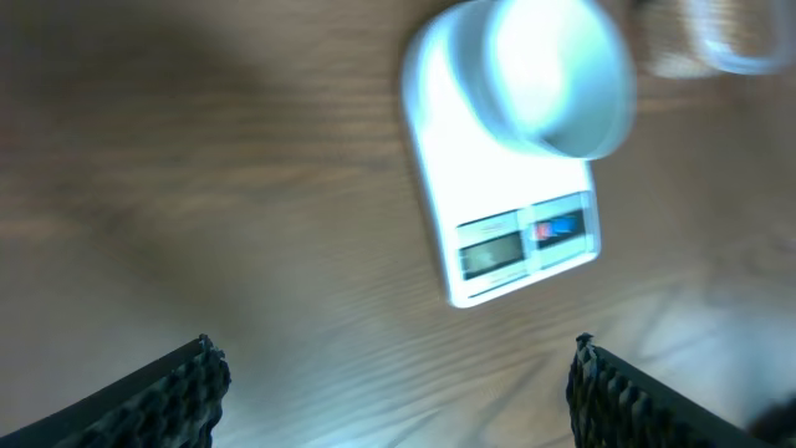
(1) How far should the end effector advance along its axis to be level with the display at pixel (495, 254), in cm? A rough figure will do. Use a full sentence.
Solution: Along where the gripper points, the separation between its tips and the display at pixel (495, 254) is 20 cm.
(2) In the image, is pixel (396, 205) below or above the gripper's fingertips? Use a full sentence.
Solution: In the image, pixel (396, 205) is above the gripper's fingertips.
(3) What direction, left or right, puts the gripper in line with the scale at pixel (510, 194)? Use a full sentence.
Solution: Horizontally, the scale at pixel (510, 194) is offset from the gripper to the right.
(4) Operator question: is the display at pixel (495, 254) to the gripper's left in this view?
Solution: no
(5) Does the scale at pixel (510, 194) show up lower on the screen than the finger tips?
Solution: No.
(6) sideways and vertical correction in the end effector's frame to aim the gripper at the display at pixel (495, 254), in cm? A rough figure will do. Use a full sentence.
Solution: To center the display at pixel (495, 254) on the tool axis, the gripper moves 7 cm right and 8 cm down.
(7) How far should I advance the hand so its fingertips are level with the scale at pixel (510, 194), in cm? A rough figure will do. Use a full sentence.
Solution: The forward distance from the fingertips along the approach axis to the scale at pixel (510, 194) is 22 cm.
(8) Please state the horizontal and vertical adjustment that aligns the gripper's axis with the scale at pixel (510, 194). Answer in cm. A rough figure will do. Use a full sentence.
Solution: To center the scale at pixel (510, 194) on the tool axis, the gripper moves 8 cm right and 5 cm down.
